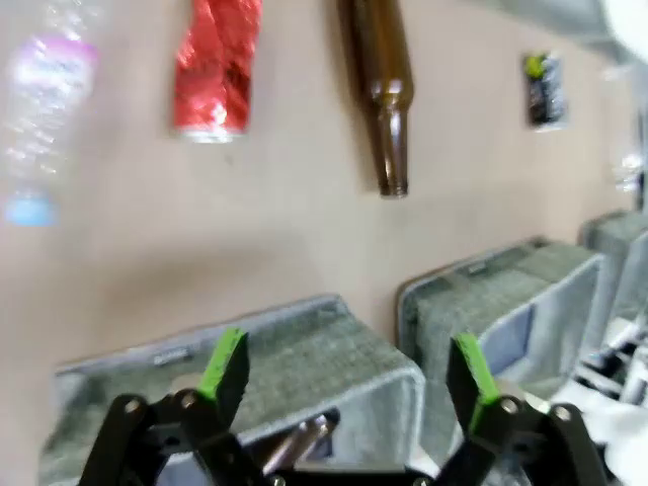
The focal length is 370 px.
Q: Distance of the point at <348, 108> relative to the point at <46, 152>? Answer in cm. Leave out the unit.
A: 25.3
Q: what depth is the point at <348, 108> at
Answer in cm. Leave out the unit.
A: 30.9
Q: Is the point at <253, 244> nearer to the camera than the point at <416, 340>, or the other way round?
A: point at <253, 244>
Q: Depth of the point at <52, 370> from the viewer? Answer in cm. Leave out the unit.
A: 23.6
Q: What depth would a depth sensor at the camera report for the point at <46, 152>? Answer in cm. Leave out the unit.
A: 20.6
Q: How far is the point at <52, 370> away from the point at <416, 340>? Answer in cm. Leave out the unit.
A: 34.1
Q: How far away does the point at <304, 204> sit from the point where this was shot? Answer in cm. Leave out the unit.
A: 30.9
